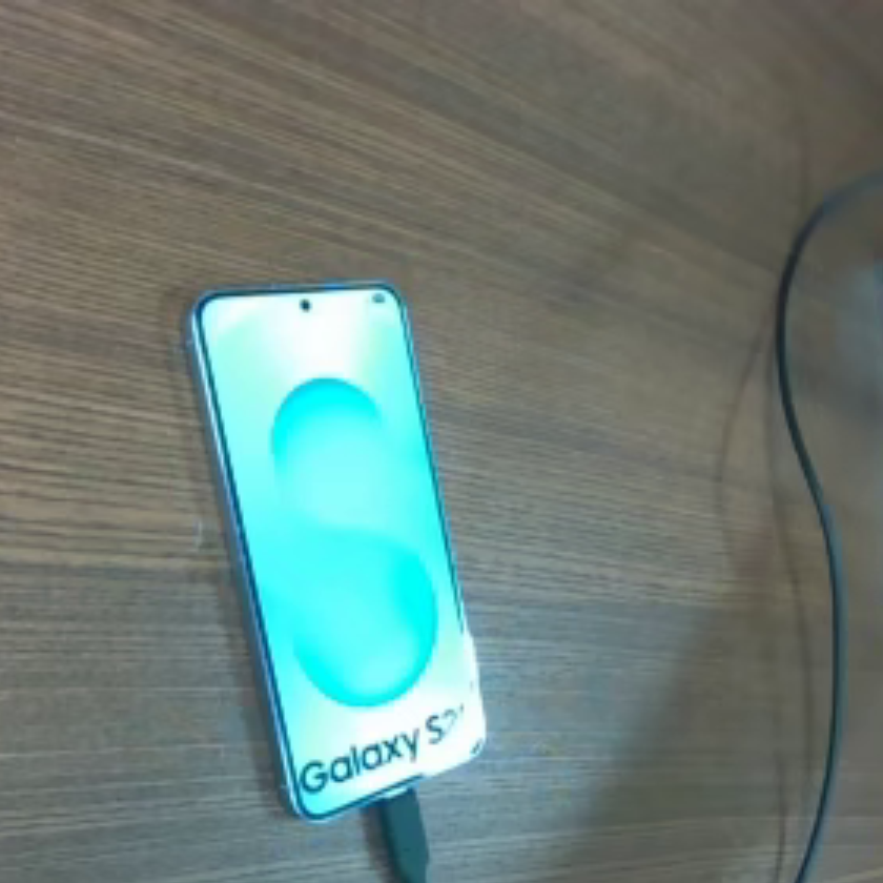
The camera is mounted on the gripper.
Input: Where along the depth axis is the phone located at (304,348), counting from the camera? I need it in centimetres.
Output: 28.3 cm
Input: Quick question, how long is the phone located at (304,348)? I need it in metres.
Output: 0.144 m
